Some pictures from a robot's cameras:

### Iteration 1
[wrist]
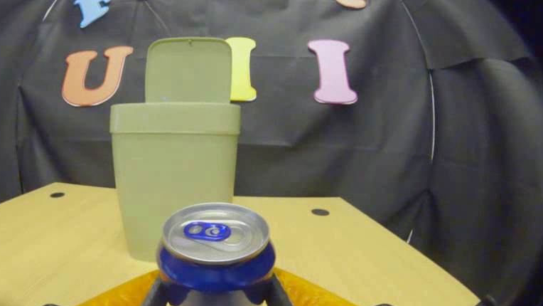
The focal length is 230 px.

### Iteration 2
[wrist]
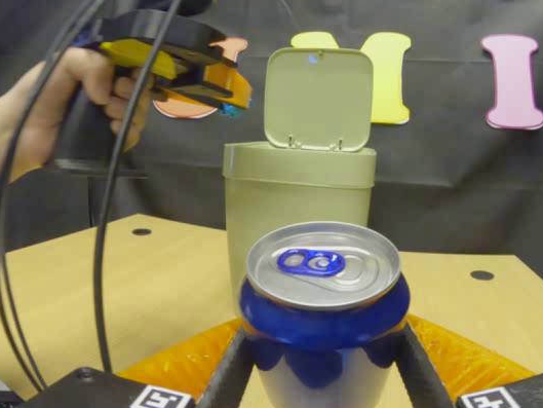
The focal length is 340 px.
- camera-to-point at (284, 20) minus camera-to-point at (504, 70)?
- ~23.7cm.
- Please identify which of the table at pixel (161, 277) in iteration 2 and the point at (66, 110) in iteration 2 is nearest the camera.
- The point at (66, 110) in iteration 2.
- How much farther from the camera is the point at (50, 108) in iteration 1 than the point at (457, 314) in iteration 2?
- 11.5cm.
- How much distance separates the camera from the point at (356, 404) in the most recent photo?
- ~11.9cm.
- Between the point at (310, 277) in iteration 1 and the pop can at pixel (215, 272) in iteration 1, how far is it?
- ~32.0cm.
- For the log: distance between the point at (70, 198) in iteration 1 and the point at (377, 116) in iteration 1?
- ~115.5cm.
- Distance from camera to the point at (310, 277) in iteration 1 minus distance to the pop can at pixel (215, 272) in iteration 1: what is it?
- ~24.8cm.
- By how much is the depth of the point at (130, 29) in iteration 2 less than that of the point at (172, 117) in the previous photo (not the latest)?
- 12.3cm.
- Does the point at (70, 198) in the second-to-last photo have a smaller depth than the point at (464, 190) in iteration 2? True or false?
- True.
